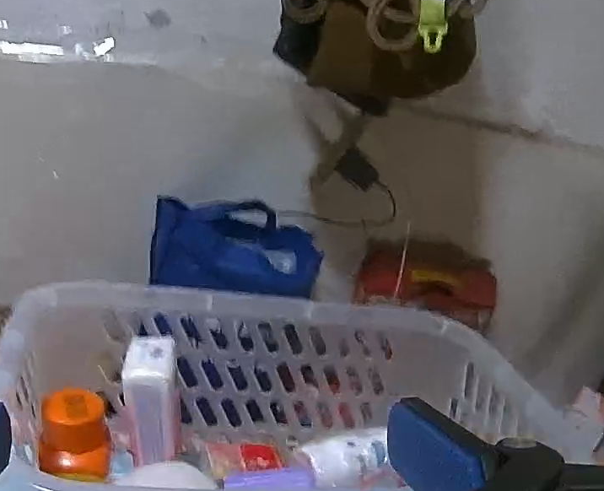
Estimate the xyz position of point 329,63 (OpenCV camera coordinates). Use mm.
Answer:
(39, -231, 782)

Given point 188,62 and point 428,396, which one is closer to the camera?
point 428,396

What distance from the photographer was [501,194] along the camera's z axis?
3.673ft

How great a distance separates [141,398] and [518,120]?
3.149 feet

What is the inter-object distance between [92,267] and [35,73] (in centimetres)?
33.3

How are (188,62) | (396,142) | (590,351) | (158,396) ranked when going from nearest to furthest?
1. (158,396)
2. (188,62)
3. (396,142)
4. (590,351)

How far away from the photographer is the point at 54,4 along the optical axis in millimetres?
868

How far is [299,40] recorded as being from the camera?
0.780 m

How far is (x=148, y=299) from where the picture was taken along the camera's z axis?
35.4 cm

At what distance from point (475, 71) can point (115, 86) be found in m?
0.606

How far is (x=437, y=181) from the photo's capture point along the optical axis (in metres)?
1.085

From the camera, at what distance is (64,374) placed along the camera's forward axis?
327 millimetres

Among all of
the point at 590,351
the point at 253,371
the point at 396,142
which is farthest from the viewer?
the point at 590,351

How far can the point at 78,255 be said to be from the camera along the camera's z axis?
0.989m

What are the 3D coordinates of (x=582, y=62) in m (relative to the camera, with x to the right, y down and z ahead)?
(0.543, -0.341, 1.076)

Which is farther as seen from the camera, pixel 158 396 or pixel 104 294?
pixel 104 294

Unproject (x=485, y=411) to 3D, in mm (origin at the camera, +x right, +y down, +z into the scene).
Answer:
(112, 97, 357)

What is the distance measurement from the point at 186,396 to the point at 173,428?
0.181 ft

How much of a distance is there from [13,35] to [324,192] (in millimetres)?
564

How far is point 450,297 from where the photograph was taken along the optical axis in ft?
3.635

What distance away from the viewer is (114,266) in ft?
3.305

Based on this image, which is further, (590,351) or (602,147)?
(590,351)

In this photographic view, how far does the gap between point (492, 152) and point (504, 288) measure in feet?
0.877
